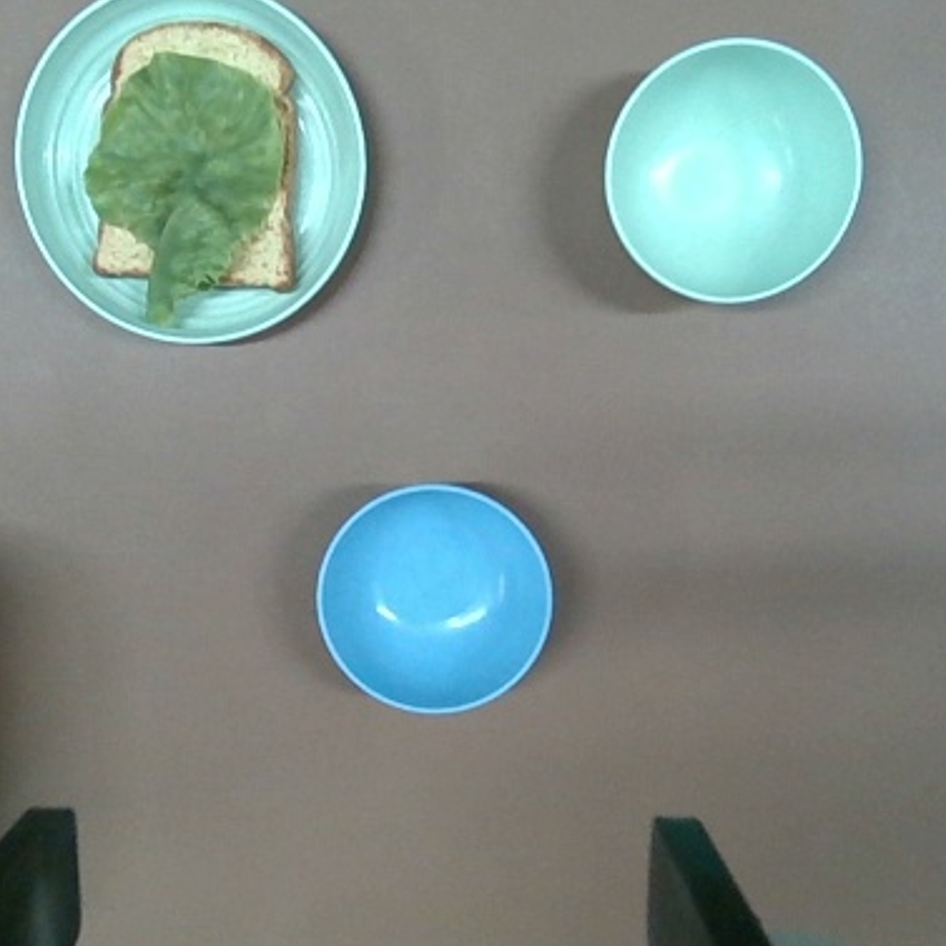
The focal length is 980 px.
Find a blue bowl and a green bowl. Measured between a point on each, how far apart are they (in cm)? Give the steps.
Blue bowl: at (432, 578), depth ≈ 60.3 cm
Green bowl: at (733, 171), depth ≈ 55.4 cm
Difference across the image ≈ 29.2 cm
Depth difference = 60.3 − 55.4 = 4.9 cm
Total distance = √(difference across the image² + depth difference²) = √(29.2² + 4.9²) = 29.6 cm
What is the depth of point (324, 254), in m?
0.56
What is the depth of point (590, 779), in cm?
63.2
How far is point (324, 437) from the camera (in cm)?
59.9
